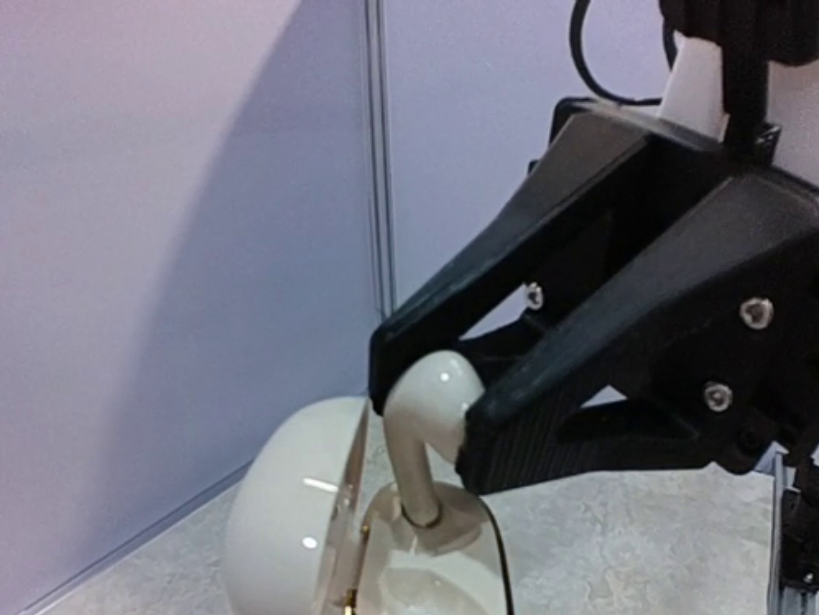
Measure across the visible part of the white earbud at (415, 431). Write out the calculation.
Actual size ≈ 1.3 cm
Edge pixels: (384, 420), (459, 447)
Size in the image = √((459 − 384)² + (447 − 420)²) = 80 px
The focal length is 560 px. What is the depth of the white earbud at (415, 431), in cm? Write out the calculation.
Depth = focal length × actual size ÷ size in the image = 560 × 1.3 ÷ 80 = 9.1 cm
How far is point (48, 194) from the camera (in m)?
0.491
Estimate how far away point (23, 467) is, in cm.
52.5
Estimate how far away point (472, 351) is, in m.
0.108
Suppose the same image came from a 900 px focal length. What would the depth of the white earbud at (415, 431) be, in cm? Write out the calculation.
Depth = focal length × actual size ÷ size in the image = 900 × 1.3 ÷ 80 = 14.6 cm
